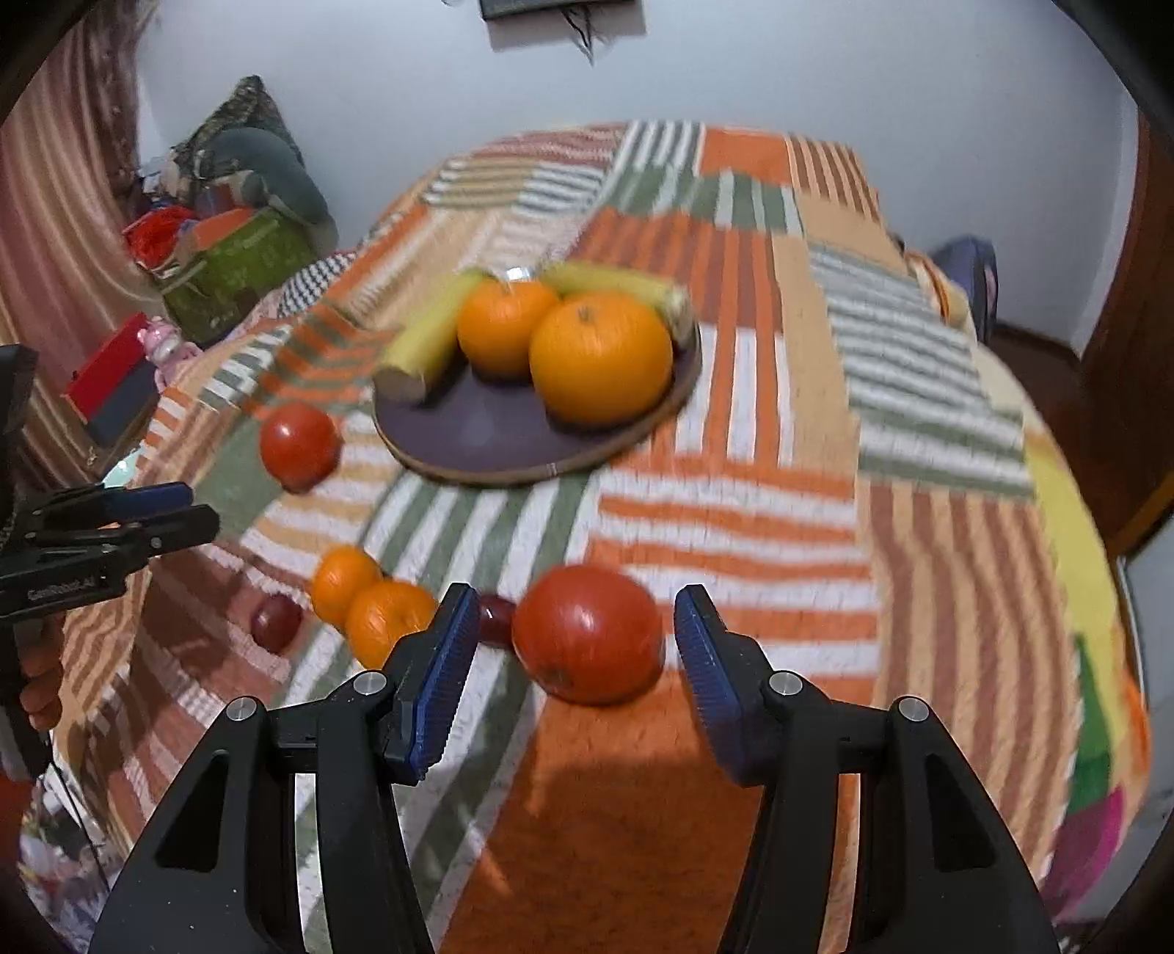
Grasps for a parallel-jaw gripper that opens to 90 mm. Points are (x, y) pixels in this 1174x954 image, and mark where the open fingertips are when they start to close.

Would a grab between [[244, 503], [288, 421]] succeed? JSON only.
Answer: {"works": false, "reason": "slips"}

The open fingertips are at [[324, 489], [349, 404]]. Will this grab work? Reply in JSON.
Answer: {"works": false, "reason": "slips"}

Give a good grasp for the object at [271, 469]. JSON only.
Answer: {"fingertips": [[261, 492], [349, 414]]}

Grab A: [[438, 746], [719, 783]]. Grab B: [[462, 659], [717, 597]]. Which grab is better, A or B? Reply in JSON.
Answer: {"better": "B", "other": "misses"}

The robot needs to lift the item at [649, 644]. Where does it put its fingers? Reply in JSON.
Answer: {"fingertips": [[495, 680], [686, 603]]}

